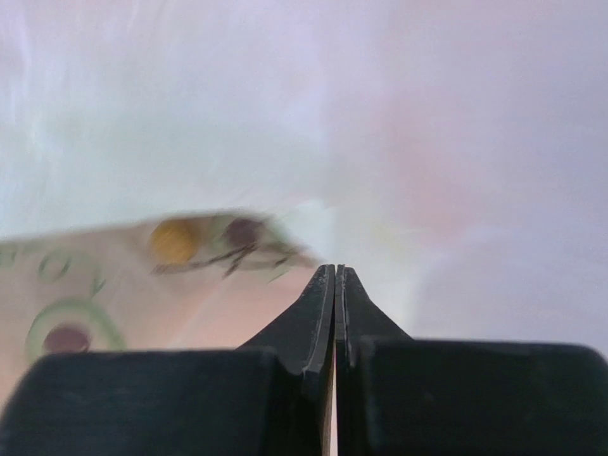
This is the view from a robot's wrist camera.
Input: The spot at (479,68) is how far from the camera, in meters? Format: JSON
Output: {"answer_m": 0.26}
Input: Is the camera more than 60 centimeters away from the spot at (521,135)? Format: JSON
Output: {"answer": false}
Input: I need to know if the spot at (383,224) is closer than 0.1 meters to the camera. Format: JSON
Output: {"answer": false}
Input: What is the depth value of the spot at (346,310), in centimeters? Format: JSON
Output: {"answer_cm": 10}
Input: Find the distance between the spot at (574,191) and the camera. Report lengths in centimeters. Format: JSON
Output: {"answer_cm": 30}
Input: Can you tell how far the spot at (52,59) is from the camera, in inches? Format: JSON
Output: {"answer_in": 9}
